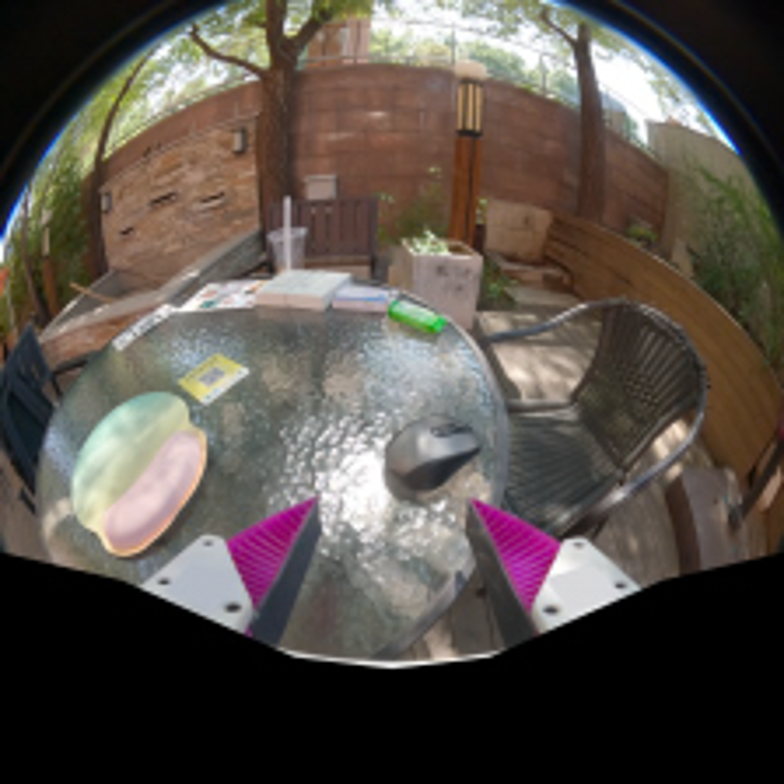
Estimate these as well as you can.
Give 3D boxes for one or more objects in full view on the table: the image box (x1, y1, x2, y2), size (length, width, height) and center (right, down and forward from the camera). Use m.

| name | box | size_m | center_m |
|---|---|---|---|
| black computer mouse | [385, 416, 480, 497] | [0.083, 0.053, 0.035] | [0.036, 0.056, 0.268] |

